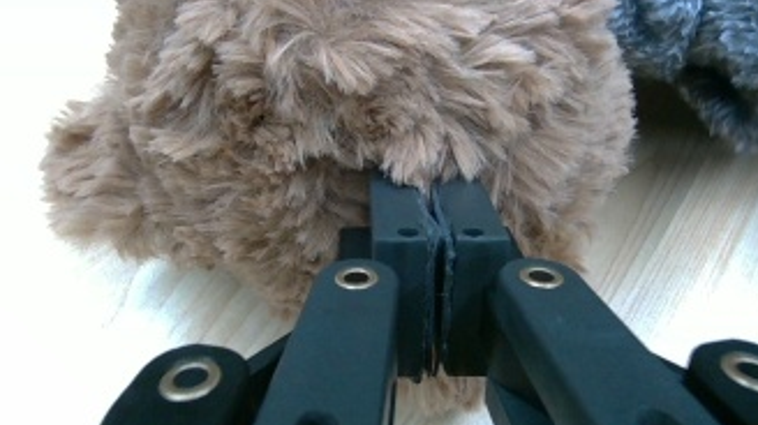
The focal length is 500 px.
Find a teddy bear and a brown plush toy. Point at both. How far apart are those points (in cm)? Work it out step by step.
Teddy bear: at (742, 17), depth ≈ 15.5 cm
Brown plush toy: at (322, 61), depth ≈ 9.6 cm
Gap in the image plane ≈ 12.8 cm
Depth gap = 15.5 − 9.6 = 5.9 cm
Distance = √(gap in the image plane² + depth gap²) = √(12.8² + 5.9²) = 14.1 cm
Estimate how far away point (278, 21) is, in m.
0.097
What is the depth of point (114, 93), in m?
0.133
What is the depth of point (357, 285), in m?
0.076
